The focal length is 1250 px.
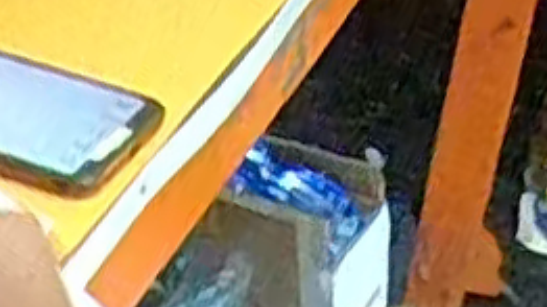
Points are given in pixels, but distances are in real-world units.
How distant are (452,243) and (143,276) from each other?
1.738 ft

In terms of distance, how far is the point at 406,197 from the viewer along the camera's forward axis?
148.5 cm

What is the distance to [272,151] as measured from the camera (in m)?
1.230

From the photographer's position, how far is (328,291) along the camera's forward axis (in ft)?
3.970

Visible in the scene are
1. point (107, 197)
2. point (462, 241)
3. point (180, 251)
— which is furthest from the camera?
point (462, 241)

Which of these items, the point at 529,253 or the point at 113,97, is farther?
the point at 529,253

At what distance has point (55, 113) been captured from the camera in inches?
22.22

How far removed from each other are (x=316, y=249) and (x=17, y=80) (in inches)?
25.57

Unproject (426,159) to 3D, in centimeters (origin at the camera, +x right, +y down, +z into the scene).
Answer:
(16.8, 0.6, 140.1)

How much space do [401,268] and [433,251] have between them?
43 mm

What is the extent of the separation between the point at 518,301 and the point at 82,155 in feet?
3.690

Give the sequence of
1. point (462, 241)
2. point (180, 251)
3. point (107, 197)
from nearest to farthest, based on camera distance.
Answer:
point (107, 197) < point (180, 251) < point (462, 241)

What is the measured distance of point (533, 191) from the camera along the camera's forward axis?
158.8 centimetres

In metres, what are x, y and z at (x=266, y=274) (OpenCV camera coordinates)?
(-0.007, 0.110, 1.151)

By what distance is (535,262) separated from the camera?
1.579 metres

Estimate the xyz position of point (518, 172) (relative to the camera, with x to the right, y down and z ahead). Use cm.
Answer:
(30.3, 2.2, 158.8)

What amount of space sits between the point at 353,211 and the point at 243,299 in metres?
0.161

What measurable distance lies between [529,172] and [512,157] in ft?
0.088

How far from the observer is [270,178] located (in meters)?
1.227

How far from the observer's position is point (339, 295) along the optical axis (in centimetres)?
121.6

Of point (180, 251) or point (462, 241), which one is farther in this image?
point (462, 241)

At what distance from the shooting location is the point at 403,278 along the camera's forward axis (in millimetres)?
1539

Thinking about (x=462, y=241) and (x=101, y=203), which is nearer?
(x=101, y=203)
